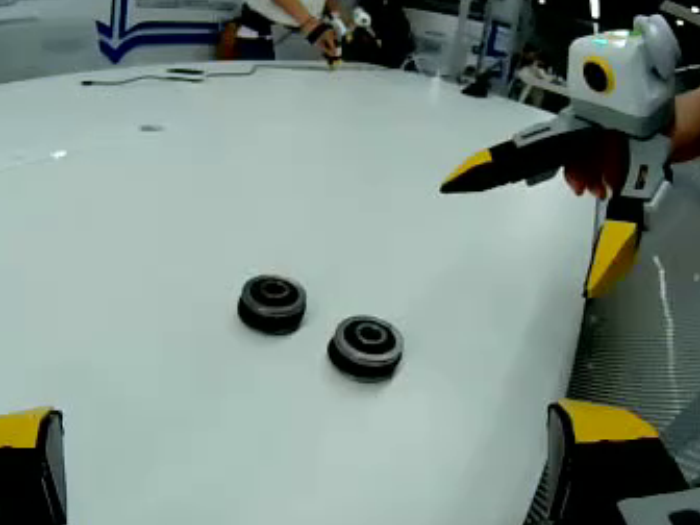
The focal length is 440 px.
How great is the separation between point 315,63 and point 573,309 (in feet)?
4.845

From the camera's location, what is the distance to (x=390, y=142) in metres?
0.705

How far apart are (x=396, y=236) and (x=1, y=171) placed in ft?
1.465

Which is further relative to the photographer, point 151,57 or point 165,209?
point 151,57

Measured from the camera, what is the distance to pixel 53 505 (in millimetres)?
66

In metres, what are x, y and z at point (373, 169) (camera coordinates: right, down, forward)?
(0.033, -0.121, 0.573)

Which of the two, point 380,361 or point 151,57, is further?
point 151,57

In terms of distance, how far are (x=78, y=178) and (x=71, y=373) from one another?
0.285 metres

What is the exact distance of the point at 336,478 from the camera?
0.195 m

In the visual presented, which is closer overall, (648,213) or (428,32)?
(648,213)

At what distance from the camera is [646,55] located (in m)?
0.218

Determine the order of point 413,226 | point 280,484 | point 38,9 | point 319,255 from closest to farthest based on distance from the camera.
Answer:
point 280,484, point 319,255, point 413,226, point 38,9

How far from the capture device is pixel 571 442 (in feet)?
0.288

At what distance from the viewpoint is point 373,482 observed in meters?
0.196

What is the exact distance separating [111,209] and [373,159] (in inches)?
14.60

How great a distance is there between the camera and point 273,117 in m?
0.733

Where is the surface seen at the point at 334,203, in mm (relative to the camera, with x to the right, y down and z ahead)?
(-16, -62, 460)

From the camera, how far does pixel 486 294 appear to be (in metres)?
0.358

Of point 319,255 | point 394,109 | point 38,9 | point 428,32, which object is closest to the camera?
point 319,255

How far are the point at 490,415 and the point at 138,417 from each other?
0.195 m

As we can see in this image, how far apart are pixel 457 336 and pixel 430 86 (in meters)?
1.358

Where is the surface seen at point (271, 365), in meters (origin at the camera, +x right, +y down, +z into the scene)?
(-0.044, 0.061, 0.251)

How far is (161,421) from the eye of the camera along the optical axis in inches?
7.81
